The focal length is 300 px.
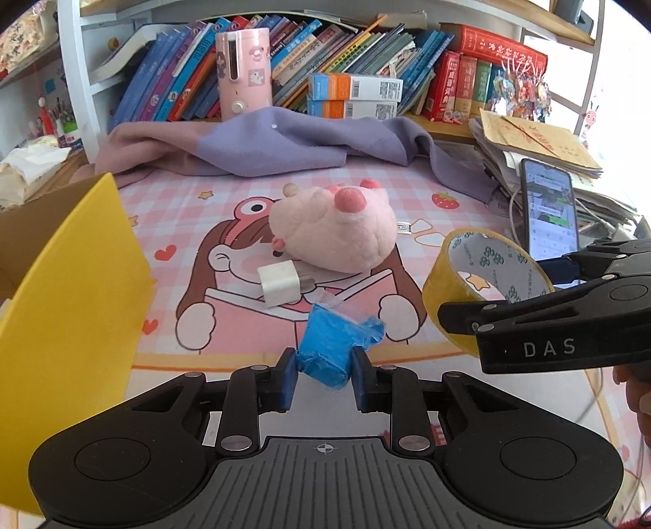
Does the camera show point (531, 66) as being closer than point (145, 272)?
No

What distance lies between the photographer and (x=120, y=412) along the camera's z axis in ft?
0.202

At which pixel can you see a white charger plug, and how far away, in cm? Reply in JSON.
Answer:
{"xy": [278, 285], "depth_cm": 22.1}

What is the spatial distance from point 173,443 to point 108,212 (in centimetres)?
18.0

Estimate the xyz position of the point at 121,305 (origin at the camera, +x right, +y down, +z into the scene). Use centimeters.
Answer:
(-15.0, 1.8, 18.4)

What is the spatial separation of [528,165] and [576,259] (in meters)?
0.190

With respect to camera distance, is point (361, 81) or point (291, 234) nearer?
point (291, 234)

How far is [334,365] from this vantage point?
135mm

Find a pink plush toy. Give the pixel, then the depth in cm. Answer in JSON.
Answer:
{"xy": [336, 230], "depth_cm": 21.2}

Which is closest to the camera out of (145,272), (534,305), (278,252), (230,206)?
(534,305)

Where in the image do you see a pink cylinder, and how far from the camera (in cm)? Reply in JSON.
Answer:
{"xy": [243, 73], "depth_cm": 34.8}

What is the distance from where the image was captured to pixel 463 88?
0.463m

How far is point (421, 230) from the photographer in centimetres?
31.2

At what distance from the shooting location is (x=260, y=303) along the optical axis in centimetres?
24.0

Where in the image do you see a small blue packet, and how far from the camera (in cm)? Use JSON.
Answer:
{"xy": [332, 346], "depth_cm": 14.7}

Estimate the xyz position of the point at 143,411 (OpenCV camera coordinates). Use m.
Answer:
(-0.053, 0.038, 0.070)

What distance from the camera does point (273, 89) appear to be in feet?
1.501

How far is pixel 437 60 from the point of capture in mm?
414

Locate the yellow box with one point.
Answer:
(60, 293)

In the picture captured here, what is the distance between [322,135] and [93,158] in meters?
0.428

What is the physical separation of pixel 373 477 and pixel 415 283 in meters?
0.225

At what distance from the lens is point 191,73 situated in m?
0.400

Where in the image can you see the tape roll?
(480, 281)
